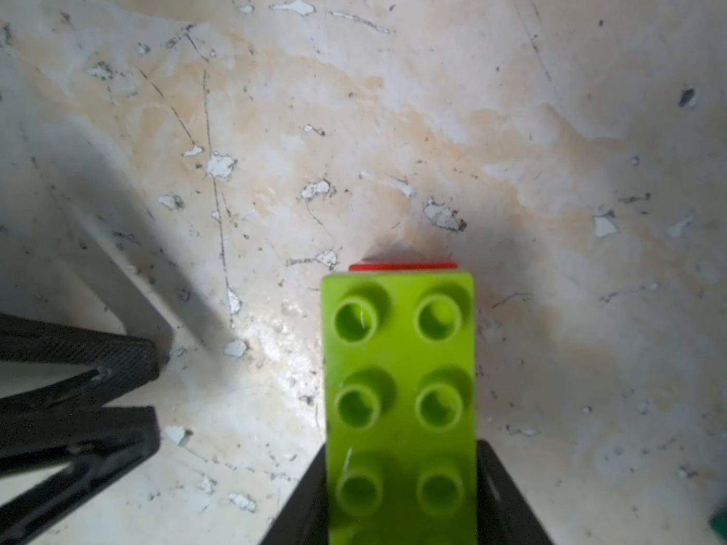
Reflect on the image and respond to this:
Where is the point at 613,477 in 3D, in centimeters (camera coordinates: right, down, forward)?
(8.5, 6.5, 11.4)

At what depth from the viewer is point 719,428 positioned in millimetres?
108

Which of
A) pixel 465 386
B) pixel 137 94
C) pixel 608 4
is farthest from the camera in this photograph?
pixel 137 94

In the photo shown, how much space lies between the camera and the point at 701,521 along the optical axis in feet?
0.365

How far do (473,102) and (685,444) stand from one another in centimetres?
12.8

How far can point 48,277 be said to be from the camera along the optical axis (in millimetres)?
134

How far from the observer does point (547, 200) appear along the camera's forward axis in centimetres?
10.9

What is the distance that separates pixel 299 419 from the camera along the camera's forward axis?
126 millimetres

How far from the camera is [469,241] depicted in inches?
4.45

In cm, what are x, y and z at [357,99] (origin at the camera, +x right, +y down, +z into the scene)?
(-0.1, -5.3, 11.4)

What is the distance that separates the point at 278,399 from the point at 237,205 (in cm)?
6.4

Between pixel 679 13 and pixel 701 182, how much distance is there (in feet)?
0.164

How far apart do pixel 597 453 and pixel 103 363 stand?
0.525ft

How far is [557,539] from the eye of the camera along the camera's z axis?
118 millimetres

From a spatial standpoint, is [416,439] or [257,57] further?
[257,57]

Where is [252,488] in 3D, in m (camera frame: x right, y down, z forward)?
(-0.038, 0.071, 0.131)

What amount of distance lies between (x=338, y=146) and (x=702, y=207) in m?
0.119

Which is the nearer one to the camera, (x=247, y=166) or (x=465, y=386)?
(x=465, y=386)

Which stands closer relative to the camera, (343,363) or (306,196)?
(343,363)

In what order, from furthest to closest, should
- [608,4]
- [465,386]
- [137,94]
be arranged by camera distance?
1. [137,94]
2. [608,4]
3. [465,386]

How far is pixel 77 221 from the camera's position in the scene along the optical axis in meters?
0.130

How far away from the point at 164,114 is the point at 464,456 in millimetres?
132

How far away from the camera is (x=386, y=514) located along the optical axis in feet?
0.248
